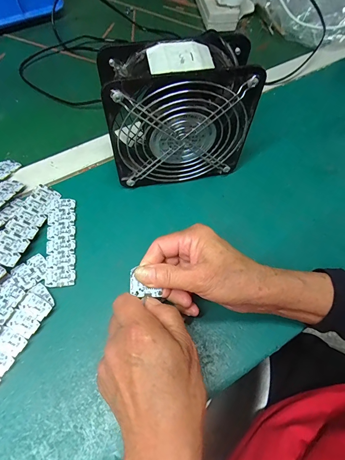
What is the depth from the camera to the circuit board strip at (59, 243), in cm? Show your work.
Opposite edges: (60, 199), (59, 287)
True size across the line of sight ≈ 9.9 cm
Size in pixels = √((60 − 59)² + (287 − 199)²) = 88 px
Focal length ≈ 290 px
Distance from the camera = focal length × true size / size in pixels = 290 × 9.9 / 88 = 32.6 cm
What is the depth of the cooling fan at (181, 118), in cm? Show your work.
Opposite edges: (99, 81), (266, 81)
True size across the line of sight ≈ 18.2 cm
Size in pixels = 266 − 99 = 167 px
Distance from the camera = focal length × true size / size in pixels = 290 × 18.2 / 167 = 31.6 cm
